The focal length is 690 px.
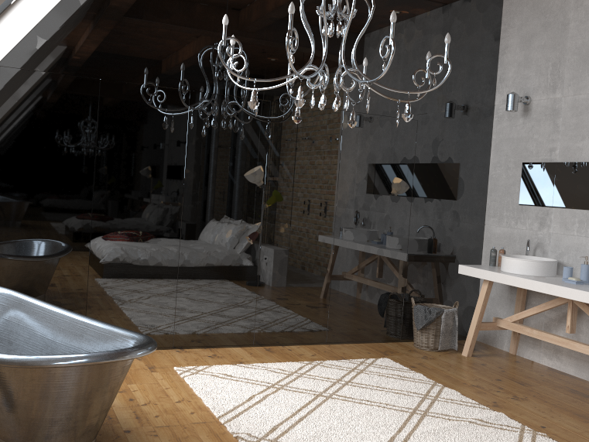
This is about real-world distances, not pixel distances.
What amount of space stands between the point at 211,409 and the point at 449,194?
3.26 metres

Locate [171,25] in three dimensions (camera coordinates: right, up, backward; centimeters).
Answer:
(-92, 147, -517)

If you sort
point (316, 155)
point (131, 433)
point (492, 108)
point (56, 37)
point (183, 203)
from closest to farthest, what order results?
point (131, 433) < point (56, 37) < point (183, 203) < point (316, 155) < point (492, 108)

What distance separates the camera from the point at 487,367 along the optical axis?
5.46 m

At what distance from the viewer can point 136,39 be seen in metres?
5.08

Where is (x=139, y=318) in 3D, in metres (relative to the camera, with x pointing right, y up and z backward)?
(-1.17, -0.74, -5.24)

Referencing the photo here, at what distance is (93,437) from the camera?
10.2 ft

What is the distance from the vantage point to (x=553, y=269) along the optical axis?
5366mm

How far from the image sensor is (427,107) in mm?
6114

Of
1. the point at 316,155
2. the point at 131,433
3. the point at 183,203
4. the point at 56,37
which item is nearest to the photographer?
the point at 131,433

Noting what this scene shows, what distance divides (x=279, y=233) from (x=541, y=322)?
2.32 metres

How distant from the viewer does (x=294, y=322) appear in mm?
5750

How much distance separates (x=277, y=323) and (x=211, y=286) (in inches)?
25.8

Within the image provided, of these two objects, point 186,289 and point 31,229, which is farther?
point 186,289

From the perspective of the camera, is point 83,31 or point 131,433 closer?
point 131,433

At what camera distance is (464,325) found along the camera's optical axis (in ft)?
21.2

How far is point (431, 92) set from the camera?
241 inches

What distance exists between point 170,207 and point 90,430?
2461 millimetres

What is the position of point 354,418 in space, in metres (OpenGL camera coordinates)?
(0.35, -1.14, -3.97)

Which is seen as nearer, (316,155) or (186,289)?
(186,289)

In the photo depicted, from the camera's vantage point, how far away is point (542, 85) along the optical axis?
584 centimetres

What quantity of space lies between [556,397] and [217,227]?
278 cm

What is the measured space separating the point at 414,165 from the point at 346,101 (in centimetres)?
193
